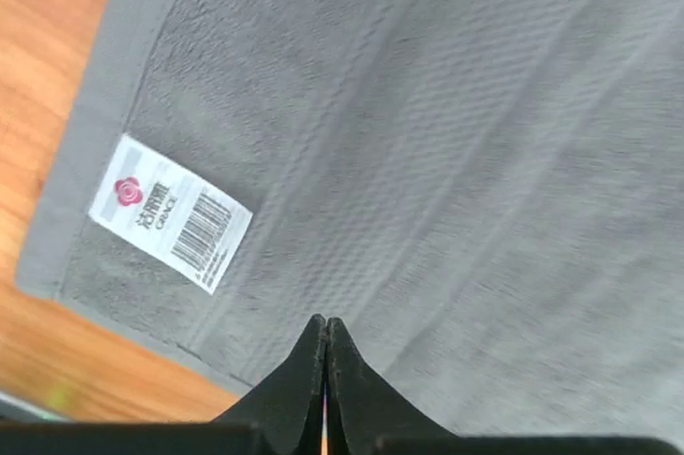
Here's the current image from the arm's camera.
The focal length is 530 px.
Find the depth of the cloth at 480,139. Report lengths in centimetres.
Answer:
The distance from the camera to the cloth at 480,139 is 16.5 cm.
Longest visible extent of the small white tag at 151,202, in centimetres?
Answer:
The real-world length of the small white tag at 151,202 comes to approximately 4.9 cm.
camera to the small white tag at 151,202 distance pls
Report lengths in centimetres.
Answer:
The estimated depth of the small white tag at 151,202 from the camera is 17.3 cm.
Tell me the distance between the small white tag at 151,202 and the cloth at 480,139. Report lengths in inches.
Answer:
distance from the small white tag at 151,202 to the cloth at 480,139 is roughly 4.2 in
